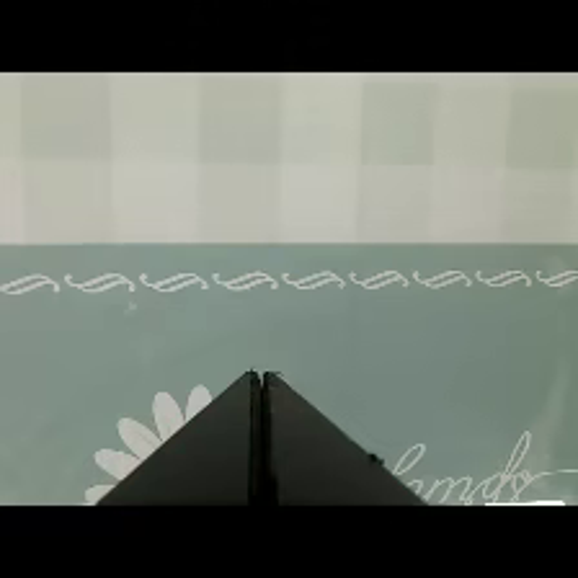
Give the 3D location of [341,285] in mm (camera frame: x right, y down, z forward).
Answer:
(38, -7, 322)

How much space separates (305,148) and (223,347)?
108mm

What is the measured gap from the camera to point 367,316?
328mm

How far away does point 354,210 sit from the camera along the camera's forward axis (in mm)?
315

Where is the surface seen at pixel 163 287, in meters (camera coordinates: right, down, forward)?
(-0.052, -0.006, 0.306)

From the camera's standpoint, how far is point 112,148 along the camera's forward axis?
0.947ft

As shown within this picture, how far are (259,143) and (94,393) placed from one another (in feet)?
0.487

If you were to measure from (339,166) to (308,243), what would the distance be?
4.1 cm

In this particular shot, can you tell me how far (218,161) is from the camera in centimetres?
29.8

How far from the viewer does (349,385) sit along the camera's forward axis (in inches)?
13.16

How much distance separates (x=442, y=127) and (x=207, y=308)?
150 millimetres

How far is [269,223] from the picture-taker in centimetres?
30.9

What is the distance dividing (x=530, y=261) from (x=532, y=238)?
1.3 cm

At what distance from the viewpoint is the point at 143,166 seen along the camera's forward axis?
0.960 ft

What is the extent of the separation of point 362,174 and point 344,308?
6.9 centimetres

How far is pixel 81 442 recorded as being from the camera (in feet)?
1.031

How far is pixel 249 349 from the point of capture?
1.051 ft

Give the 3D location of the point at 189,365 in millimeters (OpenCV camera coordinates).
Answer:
(-41, 34, 316)
